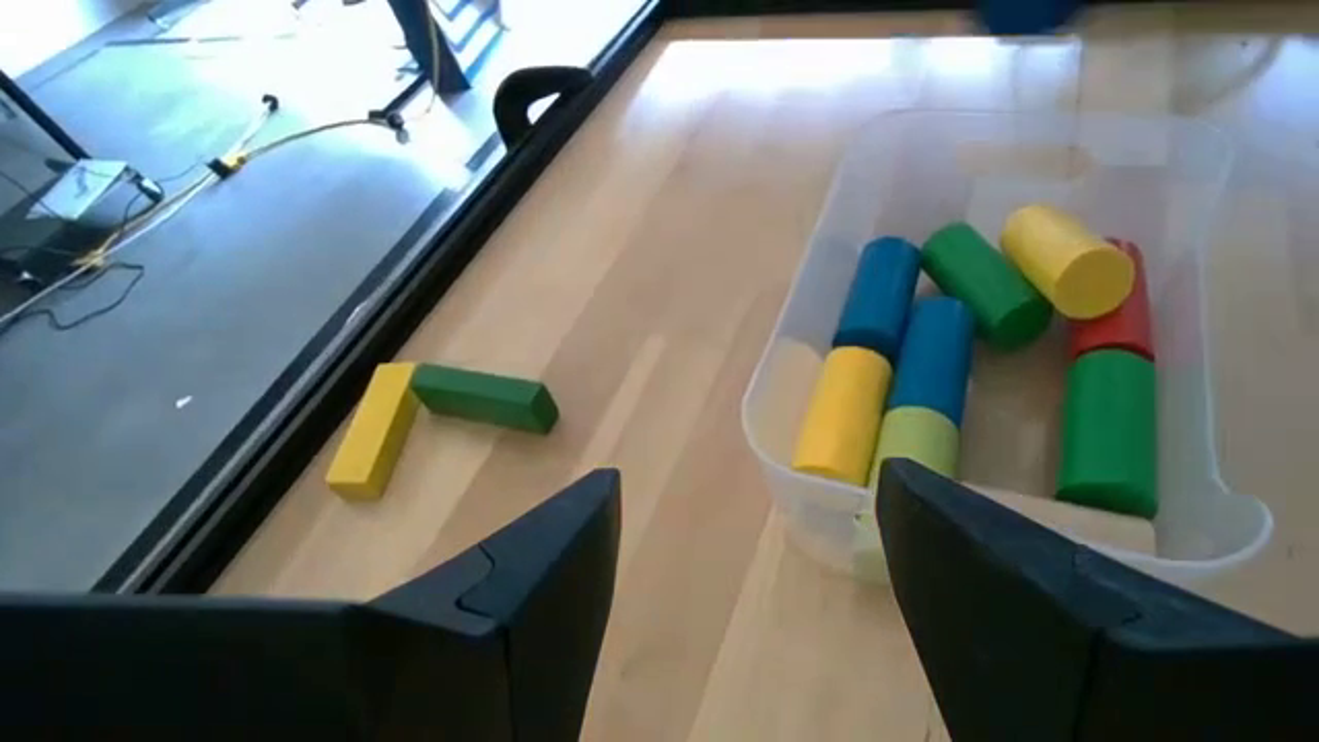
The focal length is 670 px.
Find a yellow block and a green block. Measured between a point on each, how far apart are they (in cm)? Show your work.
Yellow block: pixel (367, 452), depth: about 33.1 cm
Green block: pixel (460, 392), depth: about 33.3 cm
Difference across the image: about 5.4 cm
Depth difference = 33.3 - 33.1 = 0.2 cm
Total distance = sqrt(difference across the image^2 + depth difference^2) = sqrt(5.4^2 + 0.2^2) = 5.4 cm
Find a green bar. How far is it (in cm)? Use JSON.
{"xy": [1109, 405], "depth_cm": 24.2}
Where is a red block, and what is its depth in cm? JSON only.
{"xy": [1115, 330], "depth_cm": 26.0}
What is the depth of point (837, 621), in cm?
24.6
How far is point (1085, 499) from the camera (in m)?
0.229
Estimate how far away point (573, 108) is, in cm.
51.7
